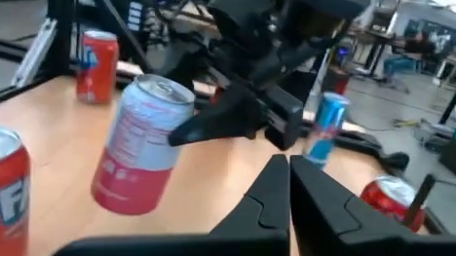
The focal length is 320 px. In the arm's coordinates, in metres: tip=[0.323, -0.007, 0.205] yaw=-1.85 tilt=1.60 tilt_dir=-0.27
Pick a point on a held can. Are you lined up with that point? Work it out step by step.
Held can: at (139, 143)
Going straight down, the gripper lands: below the image
Error right in the image: about -0.086 m
Error up in the image: about 0.140 m
Image right, in the arm's axes = (cos(yaw), sin(yaw)) = (cos(-1.85), sin(-1.85)) = (-0.276, -0.961)
Image up, in the arm's axes = (-sin(yaw), cos(yaw)) = (0.961, -0.276)
Move = error right * image right + error up * image up = -0.086 * (-0.276, -0.961) + 0.140 * (0.961, -0.276) = (0.158, 0.044) m
Target = tip + move = (0.323, -0.007) + (0.158, 0.044) = (0.481, 0.037) m
Length of the move = sqrt(0.158^2 + 0.044^2) = 0.164 m
Lined up (within 0.02 m)? 0.164 >= 0.02, so no
